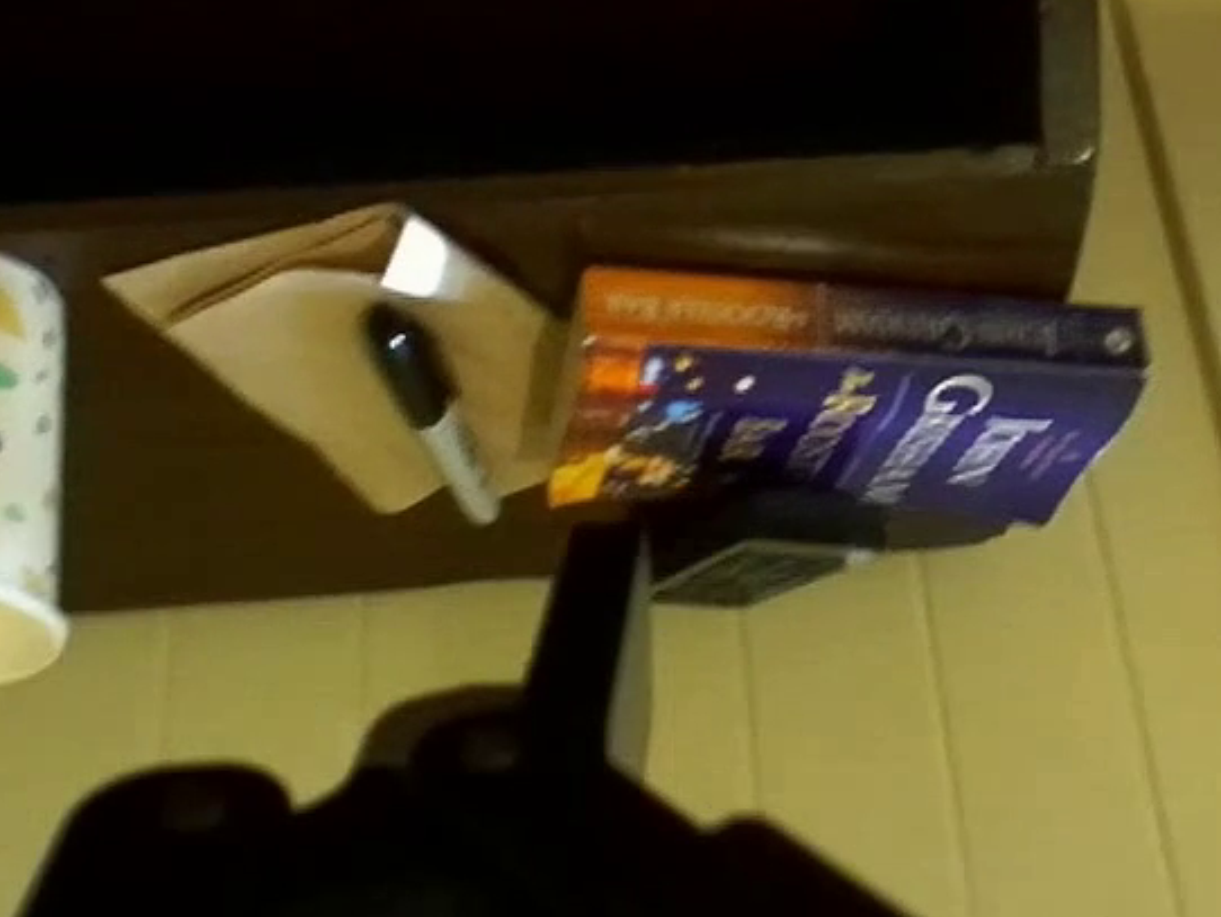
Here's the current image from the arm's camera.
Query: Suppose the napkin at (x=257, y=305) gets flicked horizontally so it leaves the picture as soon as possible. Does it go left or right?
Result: Left.
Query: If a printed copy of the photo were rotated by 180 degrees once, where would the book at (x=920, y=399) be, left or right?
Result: Left.
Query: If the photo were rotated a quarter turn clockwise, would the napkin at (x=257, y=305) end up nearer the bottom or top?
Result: Top.
